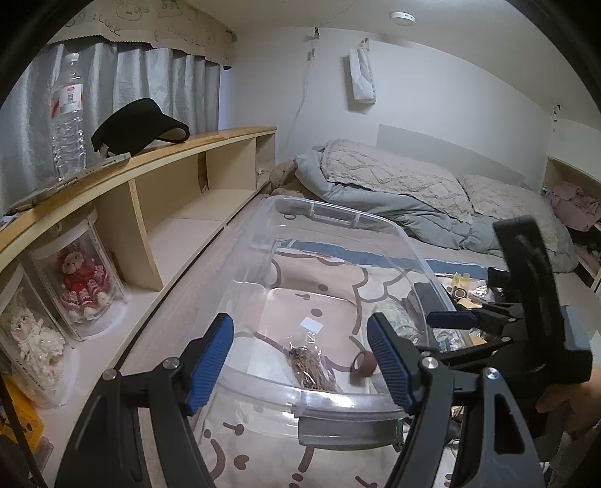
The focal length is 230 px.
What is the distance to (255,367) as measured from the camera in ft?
1.11

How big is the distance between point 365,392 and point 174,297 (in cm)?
43.3

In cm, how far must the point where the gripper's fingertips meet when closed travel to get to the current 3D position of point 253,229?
20.2

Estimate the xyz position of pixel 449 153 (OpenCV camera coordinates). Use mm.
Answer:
(872, -599, 1022)

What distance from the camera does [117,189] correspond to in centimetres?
30.3

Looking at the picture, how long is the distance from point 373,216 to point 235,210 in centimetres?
54.0

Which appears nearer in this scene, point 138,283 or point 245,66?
point 138,283

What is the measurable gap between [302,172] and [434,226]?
1.803 ft

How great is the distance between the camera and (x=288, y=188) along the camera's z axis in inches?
34.51

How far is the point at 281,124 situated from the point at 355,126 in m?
0.40

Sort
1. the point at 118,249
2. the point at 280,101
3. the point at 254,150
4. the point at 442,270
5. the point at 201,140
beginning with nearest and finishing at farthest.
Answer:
the point at 118,249, the point at 201,140, the point at 442,270, the point at 254,150, the point at 280,101

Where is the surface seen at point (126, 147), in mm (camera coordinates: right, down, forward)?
(-325, -207, 308)

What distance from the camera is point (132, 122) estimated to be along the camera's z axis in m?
0.31

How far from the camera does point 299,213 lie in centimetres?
44.6

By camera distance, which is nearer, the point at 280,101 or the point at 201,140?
the point at 201,140

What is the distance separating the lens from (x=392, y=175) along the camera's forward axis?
83.6 centimetres

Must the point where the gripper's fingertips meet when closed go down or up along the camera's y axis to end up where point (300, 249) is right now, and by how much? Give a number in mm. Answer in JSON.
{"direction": "up", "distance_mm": 56}

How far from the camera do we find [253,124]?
3.746ft

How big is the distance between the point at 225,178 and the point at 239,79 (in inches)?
25.31

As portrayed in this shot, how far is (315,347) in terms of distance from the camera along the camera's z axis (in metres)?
0.40

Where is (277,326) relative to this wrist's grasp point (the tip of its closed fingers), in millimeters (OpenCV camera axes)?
(-40, 97, 292)

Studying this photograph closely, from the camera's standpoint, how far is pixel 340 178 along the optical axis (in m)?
0.83

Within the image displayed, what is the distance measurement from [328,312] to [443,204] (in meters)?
0.69

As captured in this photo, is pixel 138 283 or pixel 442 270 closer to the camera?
pixel 138 283

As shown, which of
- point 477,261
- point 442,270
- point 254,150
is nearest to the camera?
point 442,270

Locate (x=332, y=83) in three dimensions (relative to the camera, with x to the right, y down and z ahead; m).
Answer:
(0.181, -0.913, 0.956)

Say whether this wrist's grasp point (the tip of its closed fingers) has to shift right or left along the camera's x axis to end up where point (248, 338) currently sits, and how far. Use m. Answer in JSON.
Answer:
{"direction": "left", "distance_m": 0.088}
